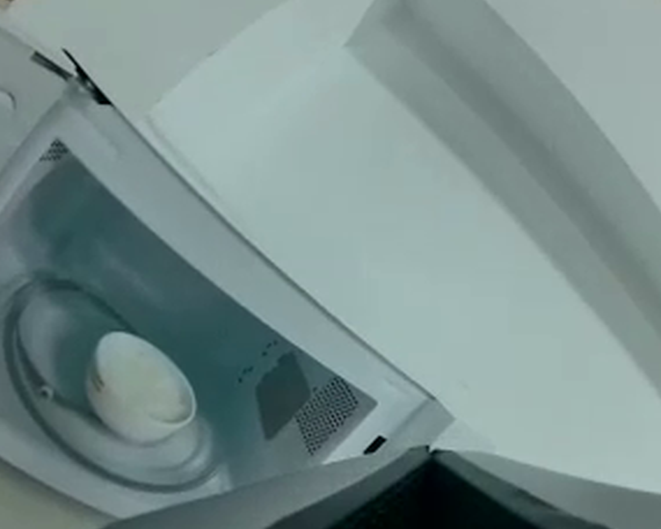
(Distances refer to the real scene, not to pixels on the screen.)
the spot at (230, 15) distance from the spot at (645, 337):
93 centimeters.
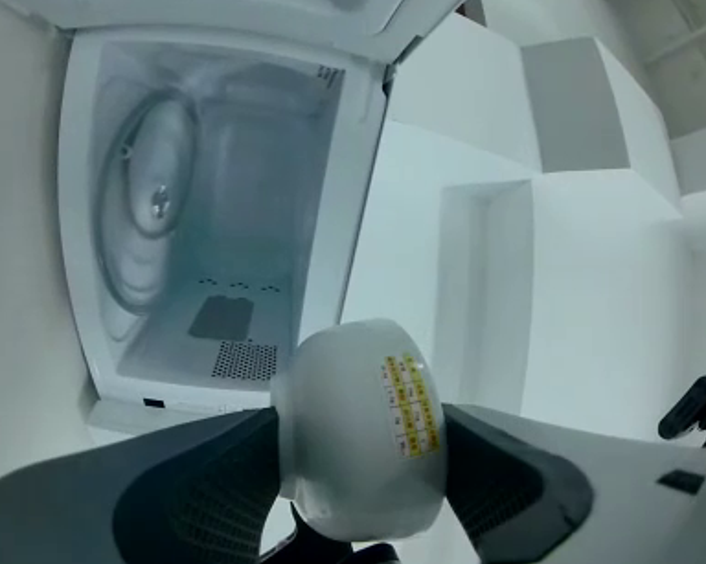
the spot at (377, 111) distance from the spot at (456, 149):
37 centimeters.
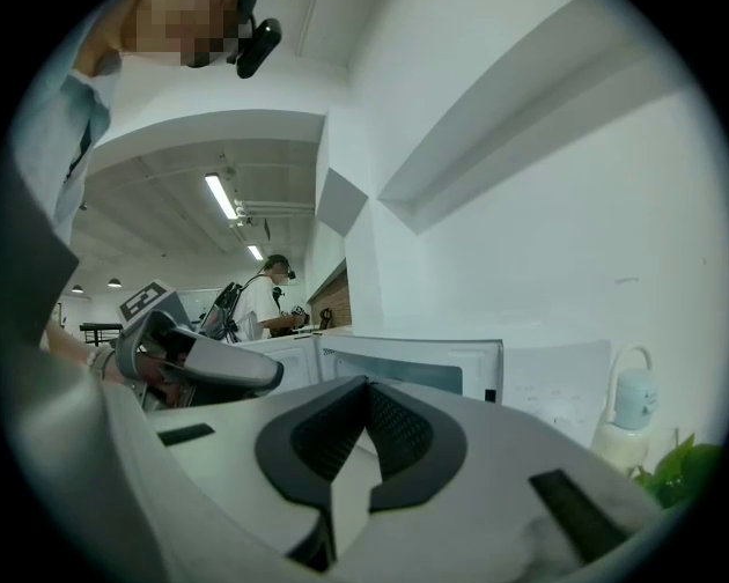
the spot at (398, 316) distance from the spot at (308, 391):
51 centimeters.
